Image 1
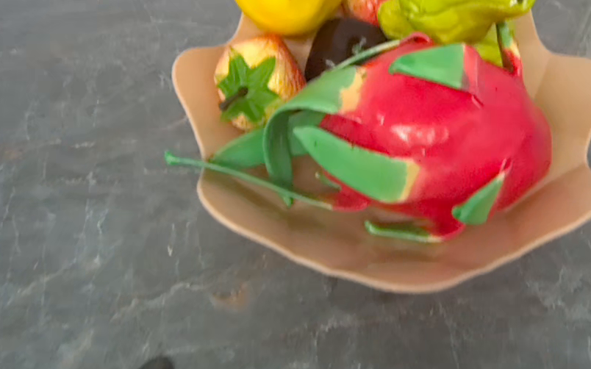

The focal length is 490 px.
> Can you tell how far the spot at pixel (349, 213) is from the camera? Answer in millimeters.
284 mm
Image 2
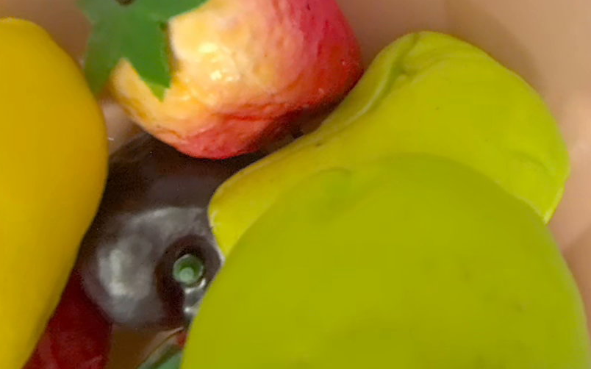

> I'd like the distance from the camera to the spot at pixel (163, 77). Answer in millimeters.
110 mm
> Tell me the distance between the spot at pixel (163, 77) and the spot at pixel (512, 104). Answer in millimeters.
80 mm
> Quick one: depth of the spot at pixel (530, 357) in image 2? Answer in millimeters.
64 mm
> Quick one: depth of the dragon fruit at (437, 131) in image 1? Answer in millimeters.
219 mm
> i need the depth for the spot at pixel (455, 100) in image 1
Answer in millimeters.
217 mm
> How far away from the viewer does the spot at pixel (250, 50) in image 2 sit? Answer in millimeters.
107 mm
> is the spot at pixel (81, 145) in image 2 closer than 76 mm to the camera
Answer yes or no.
no
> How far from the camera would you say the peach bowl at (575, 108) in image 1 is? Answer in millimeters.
269 mm
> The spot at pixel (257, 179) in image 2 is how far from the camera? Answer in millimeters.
122 mm
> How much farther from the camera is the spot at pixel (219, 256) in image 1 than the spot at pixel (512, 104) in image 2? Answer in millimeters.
190 mm
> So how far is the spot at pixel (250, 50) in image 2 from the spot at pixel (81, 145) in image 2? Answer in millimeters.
40 mm
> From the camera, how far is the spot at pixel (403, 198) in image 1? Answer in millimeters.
230 mm
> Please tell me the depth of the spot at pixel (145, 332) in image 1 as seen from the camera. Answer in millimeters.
283 mm
